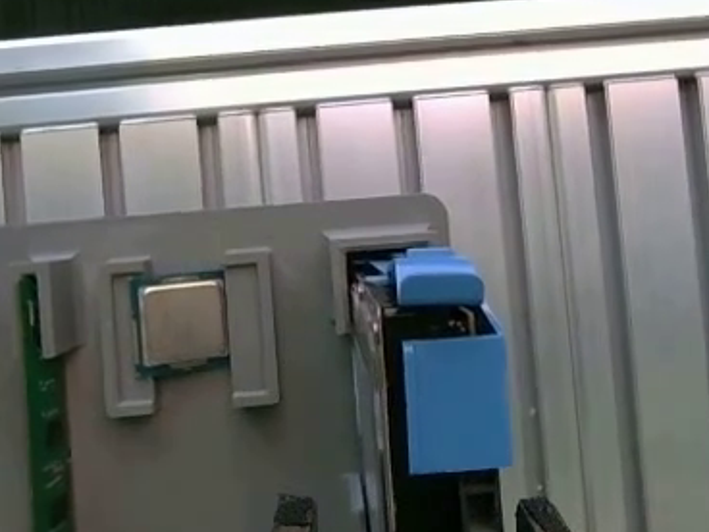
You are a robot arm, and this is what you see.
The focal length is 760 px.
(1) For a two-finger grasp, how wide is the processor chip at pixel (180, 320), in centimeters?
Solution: About 3.1 cm
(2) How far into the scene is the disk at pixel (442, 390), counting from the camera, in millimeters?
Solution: About 148 mm
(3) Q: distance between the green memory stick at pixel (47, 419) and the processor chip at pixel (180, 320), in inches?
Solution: About 2.3 in
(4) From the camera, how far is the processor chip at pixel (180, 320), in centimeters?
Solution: About 28.6 cm
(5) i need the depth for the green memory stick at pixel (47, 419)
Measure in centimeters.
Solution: About 27.6 cm
